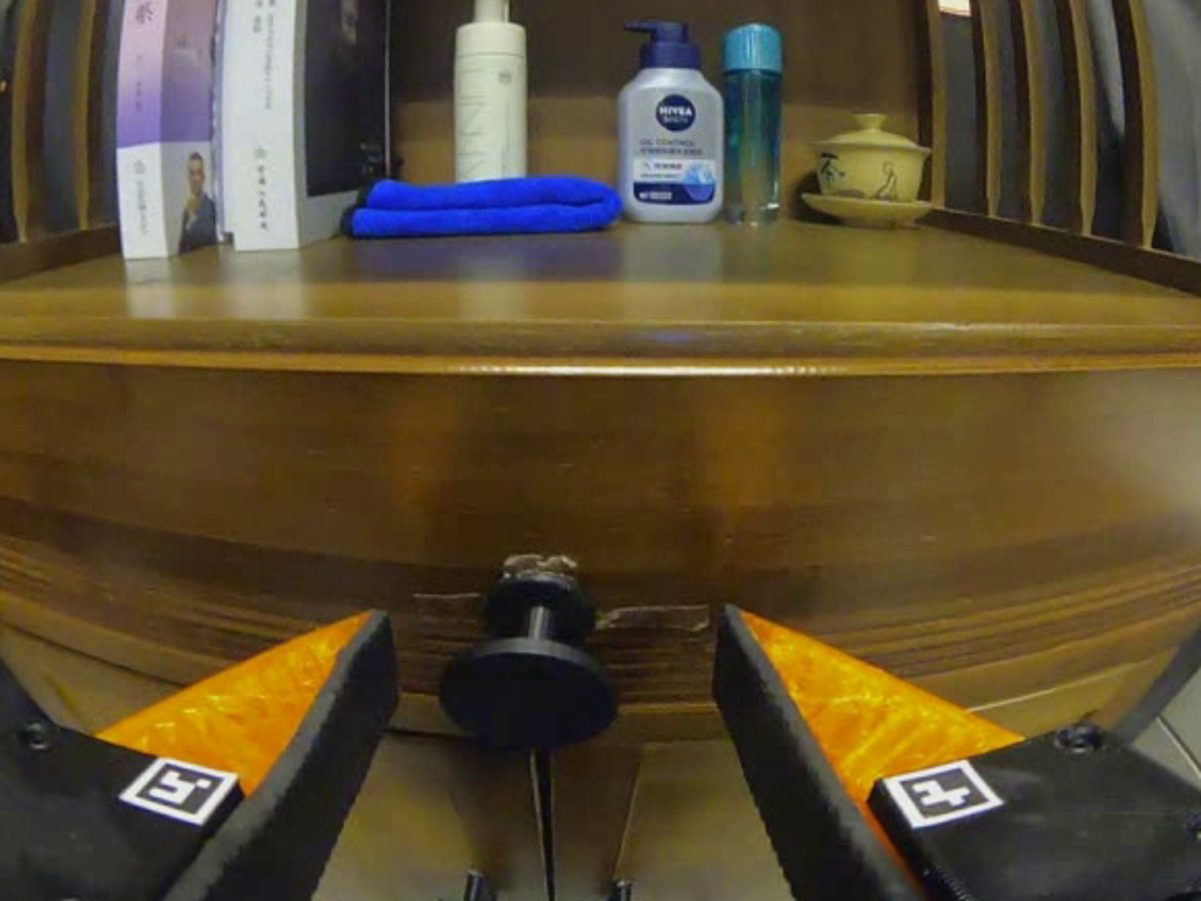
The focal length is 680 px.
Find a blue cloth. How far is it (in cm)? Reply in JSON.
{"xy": [533, 204], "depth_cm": 32.7}
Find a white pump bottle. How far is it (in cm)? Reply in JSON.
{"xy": [487, 38], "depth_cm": 35.1}
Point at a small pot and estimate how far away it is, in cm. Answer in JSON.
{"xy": [864, 162], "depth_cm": 37.2}
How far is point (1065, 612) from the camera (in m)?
0.152
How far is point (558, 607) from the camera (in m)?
0.138
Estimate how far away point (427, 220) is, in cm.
31.4
